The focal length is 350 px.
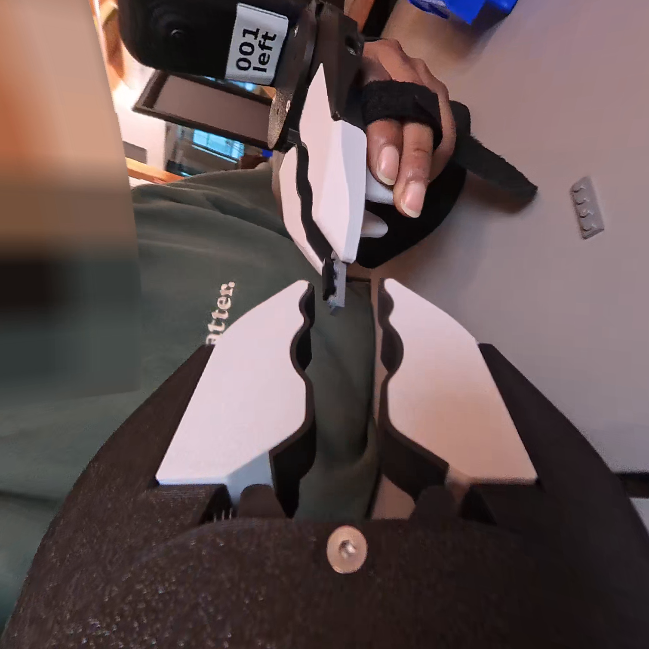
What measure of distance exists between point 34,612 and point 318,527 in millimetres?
39

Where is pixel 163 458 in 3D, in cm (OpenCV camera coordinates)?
(-3.0, 2.5, 7.0)

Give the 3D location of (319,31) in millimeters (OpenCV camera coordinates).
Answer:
(-1, -140, 158)

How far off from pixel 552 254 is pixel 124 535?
20.4cm

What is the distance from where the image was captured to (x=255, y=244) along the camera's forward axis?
1.169ft

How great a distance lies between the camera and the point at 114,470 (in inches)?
2.68

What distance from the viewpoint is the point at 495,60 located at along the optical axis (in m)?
0.254

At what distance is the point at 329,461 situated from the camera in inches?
10.66

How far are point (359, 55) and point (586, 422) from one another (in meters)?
0.185

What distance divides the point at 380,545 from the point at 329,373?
0.249 metres

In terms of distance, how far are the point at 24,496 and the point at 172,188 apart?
0.288 metres

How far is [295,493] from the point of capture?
0.825 ft

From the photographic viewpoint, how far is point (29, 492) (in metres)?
0.239

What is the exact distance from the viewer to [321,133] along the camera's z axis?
14.4 centimetres

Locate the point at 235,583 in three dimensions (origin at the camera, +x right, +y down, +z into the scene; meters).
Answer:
(-0.011, 0.034, 0.049)

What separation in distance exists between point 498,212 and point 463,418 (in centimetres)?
19.3

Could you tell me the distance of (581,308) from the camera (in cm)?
15.4

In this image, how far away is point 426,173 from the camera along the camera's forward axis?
0.150 meters
